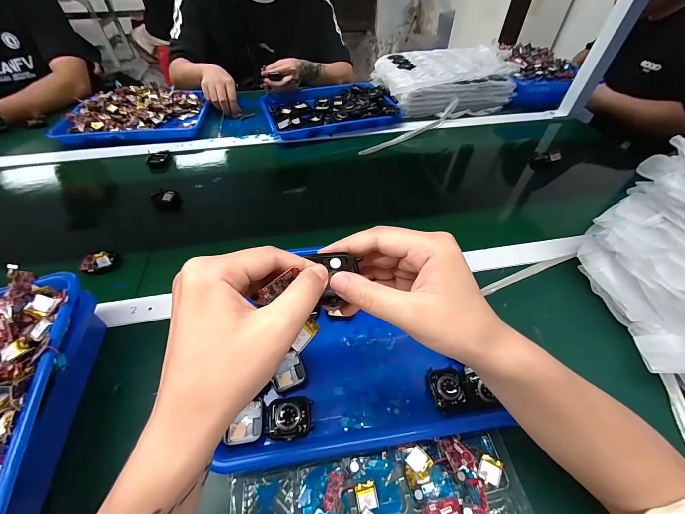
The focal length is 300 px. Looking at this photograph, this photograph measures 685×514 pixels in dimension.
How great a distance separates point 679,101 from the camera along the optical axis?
0.753 metres

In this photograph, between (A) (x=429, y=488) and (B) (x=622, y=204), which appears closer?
(A) (x=429, y=488)

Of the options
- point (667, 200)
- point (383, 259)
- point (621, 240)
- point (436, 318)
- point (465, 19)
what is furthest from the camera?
point (465, 19)

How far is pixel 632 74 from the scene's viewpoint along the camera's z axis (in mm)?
852

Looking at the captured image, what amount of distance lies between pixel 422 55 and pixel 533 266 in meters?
0.747

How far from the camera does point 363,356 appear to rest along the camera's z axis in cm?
35.1

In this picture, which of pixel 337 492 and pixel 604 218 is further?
pixel 604 218

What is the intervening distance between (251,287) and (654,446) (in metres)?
0.320

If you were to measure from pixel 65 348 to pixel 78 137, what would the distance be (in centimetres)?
66.1

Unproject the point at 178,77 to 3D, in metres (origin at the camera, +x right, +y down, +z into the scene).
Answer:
(-0.476, -0.521, 0.870)

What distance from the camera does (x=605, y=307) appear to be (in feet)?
1.320

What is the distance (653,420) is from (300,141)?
28.88 inches

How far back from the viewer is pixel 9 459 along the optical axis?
21.7 centimetres

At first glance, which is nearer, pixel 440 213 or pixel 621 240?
pixel 621 240

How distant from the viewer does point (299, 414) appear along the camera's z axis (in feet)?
0.984

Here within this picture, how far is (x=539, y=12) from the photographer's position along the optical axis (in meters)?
1.297

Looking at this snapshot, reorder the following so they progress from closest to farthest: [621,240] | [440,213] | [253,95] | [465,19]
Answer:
[621,240] < [253,95] < [465,19] < [440,213]

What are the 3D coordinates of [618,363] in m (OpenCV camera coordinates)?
(0.330, 0.128, 0.358)

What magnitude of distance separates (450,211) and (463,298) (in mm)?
1989

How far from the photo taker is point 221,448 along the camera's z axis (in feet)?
0.916

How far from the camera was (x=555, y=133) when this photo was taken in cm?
80.9

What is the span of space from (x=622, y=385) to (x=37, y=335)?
0.623m

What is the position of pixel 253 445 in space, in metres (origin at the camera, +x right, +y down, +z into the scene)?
(-0.085, 0.181, 0.286)
